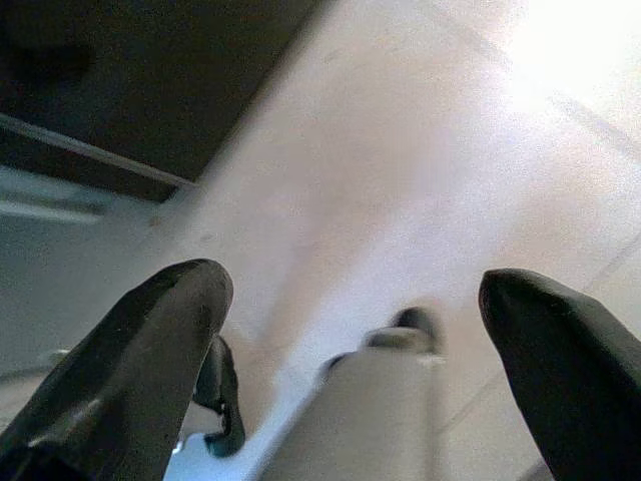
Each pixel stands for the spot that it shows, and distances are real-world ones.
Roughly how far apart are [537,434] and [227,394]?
537mm

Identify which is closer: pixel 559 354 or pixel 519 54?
pixel 559 354

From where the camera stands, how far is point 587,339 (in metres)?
0.066

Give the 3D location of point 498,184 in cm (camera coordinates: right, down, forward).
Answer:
(25.6, -7.4, 58.4)

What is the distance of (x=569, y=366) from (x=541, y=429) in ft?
0.063

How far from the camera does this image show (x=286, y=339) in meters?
0.650

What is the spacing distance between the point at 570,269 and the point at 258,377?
496mm

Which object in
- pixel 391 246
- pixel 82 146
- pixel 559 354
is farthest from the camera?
pixel 391 246

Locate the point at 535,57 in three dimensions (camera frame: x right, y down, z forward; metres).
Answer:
(0.309, -0.257, 0.583)

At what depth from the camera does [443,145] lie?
0.610m

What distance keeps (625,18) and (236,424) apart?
781 millimetres

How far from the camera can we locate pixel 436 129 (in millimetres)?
613

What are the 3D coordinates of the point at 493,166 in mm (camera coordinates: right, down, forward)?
(250, -100, 588)

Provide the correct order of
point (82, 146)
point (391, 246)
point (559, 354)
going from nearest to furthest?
point (559, 354) → point (82, 146) → point (391, 246)

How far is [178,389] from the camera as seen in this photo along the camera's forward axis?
78mm

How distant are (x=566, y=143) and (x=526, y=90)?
9.5cm

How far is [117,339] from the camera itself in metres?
0.065

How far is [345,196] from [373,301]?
0.549 feet

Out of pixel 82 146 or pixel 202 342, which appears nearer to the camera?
pixel 202 342

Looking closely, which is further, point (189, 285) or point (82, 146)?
point (82, 146)

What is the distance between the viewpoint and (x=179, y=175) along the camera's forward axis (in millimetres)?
676

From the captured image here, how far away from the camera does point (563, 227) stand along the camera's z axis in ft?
1.843

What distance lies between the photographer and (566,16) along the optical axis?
0.575 meters
